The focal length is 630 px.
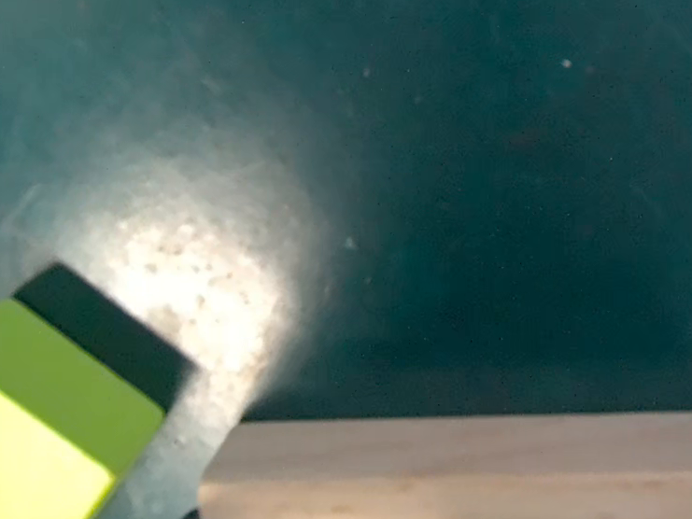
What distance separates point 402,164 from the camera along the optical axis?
0.293ft

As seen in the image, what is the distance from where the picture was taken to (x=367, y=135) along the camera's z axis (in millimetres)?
89

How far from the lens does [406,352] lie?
9.8cm

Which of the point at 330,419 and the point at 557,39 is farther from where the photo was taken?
the point at 330,419

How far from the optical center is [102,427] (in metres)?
0.10

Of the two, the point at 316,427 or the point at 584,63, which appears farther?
the point at 316,427

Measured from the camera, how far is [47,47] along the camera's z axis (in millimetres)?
96

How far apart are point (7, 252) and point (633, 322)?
0.10 m

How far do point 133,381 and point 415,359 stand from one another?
45mm

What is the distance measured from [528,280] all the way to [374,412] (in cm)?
3.1

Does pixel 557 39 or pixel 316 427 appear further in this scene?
pixel 316 427

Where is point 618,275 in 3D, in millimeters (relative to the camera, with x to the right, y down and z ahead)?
(40, 2, 87)

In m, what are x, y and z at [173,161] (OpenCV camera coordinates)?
(-0.024, -0.014, 0.097)

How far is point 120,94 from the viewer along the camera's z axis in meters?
0.10

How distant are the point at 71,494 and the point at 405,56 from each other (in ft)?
0.24

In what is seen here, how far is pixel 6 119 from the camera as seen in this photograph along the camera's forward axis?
100 millimetres

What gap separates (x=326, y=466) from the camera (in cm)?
9.3

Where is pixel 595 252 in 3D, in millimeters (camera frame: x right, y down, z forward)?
(37, -1, 87)

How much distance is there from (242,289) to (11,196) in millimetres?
37

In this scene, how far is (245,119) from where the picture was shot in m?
0.09
